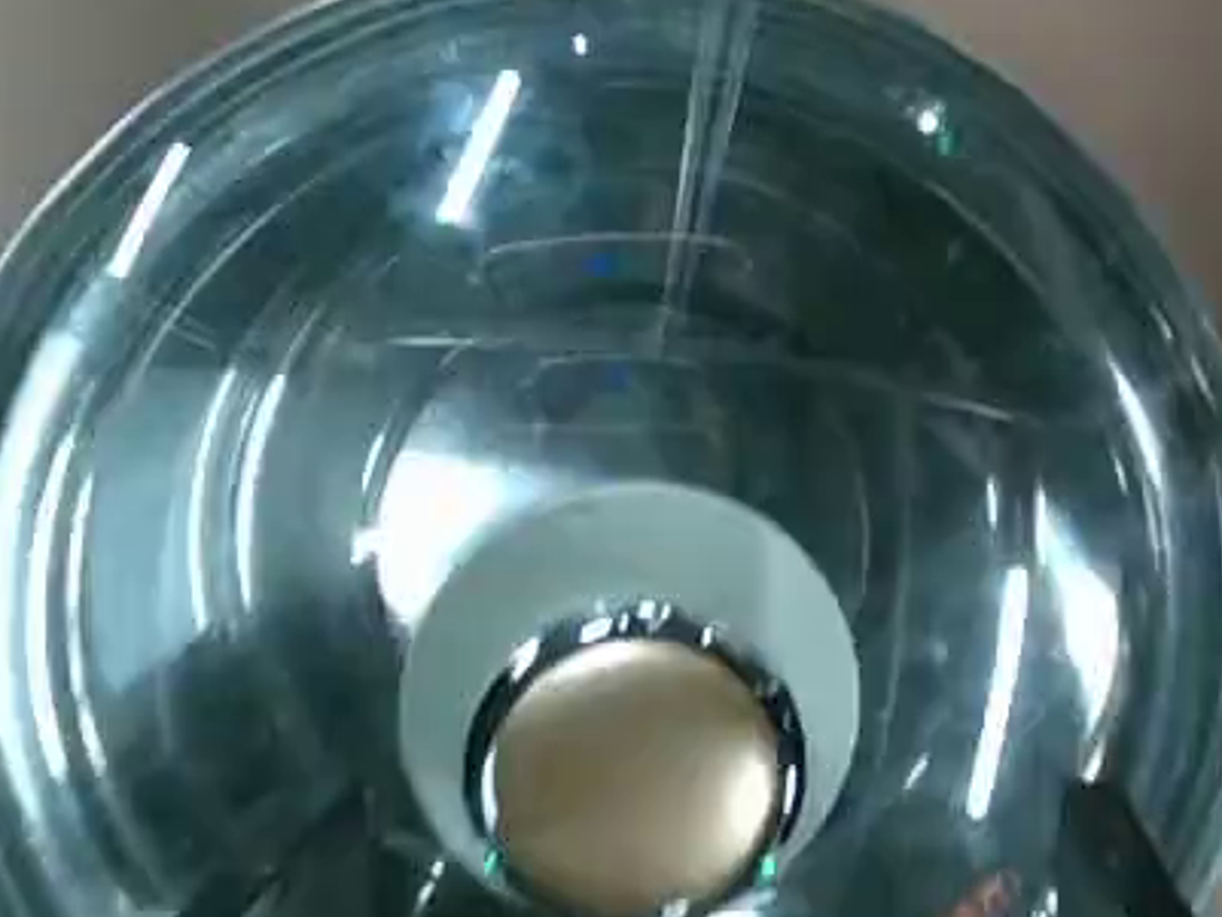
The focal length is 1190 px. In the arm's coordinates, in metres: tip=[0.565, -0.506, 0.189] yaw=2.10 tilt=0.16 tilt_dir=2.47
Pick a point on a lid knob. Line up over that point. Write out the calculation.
Lid knob: at (635, 760)
Where the gripper would land: (718, 794)
Error right in the image: about -0.011 m
Error up in the image: about 0.005 m
Image right, in the arm's axes = (cos(yaw), sin(yaw)) = (cos(2.10), sin(2.10)) = (-0.505, 0.863)
Image up, in the arm's axes = (-sin(yaw), cos(yaw)) = (-0.863, -0.505)
Move = error right * image right + error up * image up = -0.011 * (-0.505, 0.863) + 0.005 * (-0.863, -0.505) = (0.001, -0.012) m
New position = tip + move = (0.565, -0.506) + (0.001, -0.012) = (0.566, -0.518) m
Distance to move = sqrt(0.001^2 + (-0.012)^2) = 0.012 m
Lined up before the move (within 0.02 m)? 0.012 < 0.02, so yes
